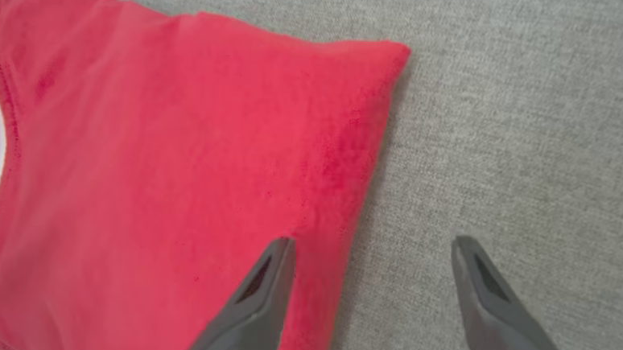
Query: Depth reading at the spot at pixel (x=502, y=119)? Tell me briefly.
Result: About 10.5 centimetres.
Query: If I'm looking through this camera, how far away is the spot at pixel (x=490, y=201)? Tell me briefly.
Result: It's about 10.3 centimetres away.
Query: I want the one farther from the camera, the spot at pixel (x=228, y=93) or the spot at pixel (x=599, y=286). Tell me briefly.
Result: It's the spot at pixel (x=228, y=93).
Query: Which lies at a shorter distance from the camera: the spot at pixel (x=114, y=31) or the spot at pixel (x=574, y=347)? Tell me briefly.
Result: The spot at pixel (x=574, y=347) is nearer.
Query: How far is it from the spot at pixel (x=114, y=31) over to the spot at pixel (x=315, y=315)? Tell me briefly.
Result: Roughly 13.5 centimetres in a straight line.
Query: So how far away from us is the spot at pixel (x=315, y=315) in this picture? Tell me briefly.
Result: 11.6 centimetres.
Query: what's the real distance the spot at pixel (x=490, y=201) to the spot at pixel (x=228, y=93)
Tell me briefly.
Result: Straight line: 8.9 centimetres.
